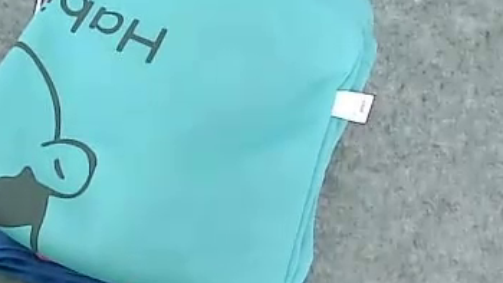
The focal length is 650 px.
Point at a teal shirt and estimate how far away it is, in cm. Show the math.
Pixel: (186, 130)
Endpoints: (15, 43), (319, 189)
Span in pixels = √((319 − 15)² + (189 − 43)²) = 337 px
Real span ≈ 13.5 cm
Depth = focal length × real span / span in pixels = 650 × 13.5 / 337 = 26.0 cm
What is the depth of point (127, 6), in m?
0.273
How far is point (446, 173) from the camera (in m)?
0.364
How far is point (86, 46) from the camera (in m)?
0.266
